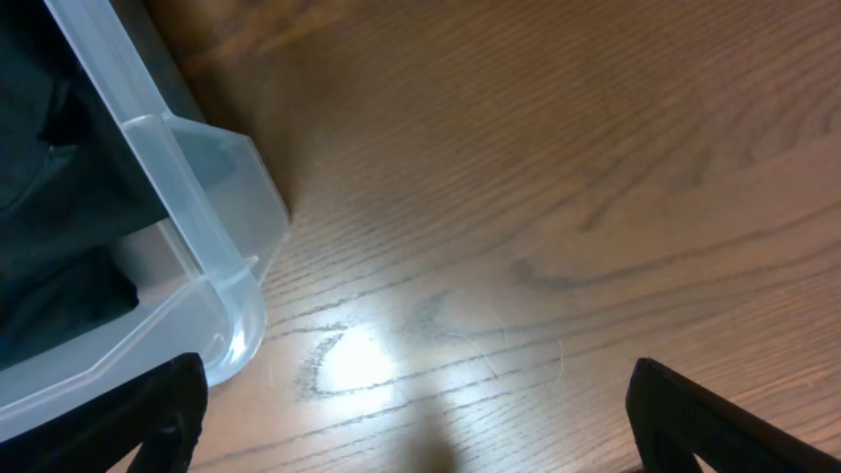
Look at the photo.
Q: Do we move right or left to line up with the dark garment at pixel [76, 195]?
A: left
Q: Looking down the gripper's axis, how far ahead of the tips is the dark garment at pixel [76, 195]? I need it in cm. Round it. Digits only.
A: 11
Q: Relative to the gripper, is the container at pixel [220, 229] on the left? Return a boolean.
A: True
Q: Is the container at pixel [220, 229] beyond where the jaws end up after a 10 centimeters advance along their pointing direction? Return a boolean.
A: False
